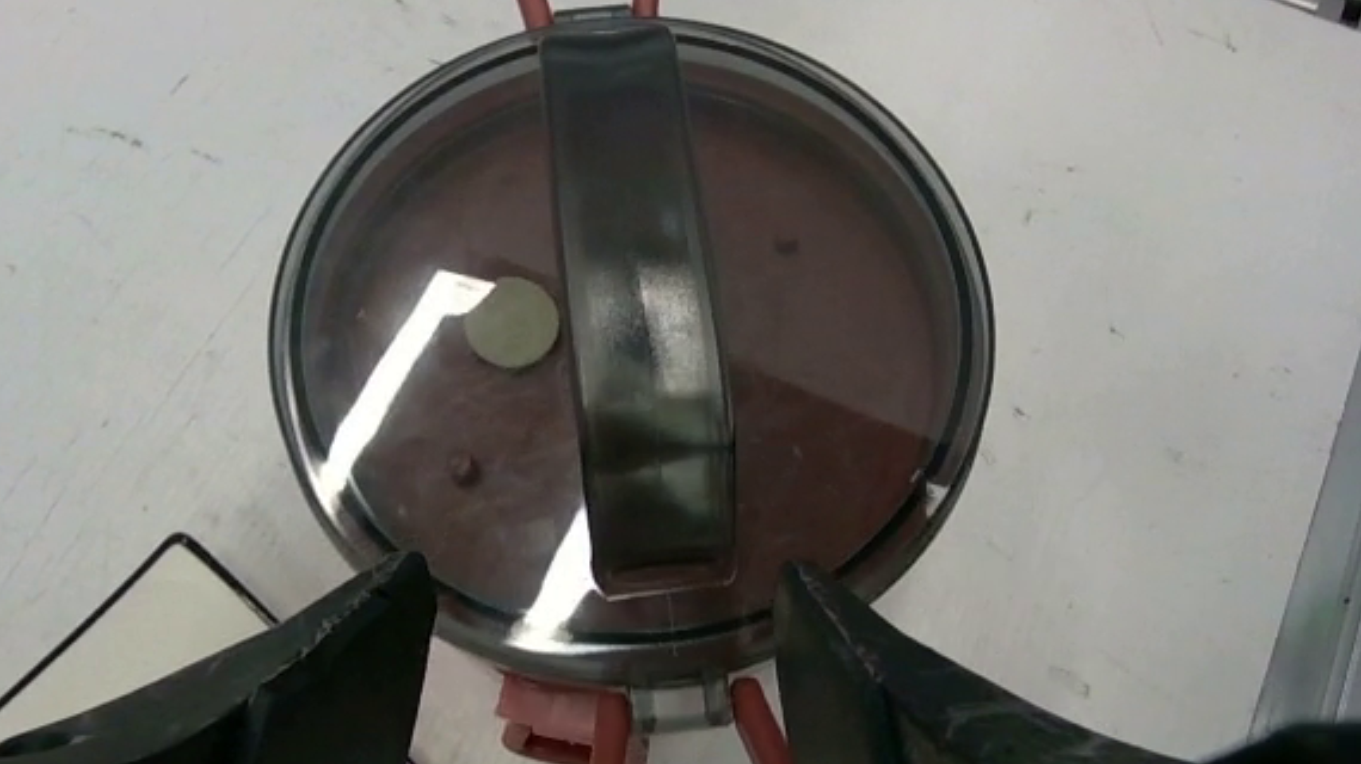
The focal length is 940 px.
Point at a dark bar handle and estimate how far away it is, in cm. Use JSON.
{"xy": [638, 333], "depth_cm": 14.4}
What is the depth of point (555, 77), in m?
0.160
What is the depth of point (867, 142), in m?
0.197
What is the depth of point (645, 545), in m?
0.156
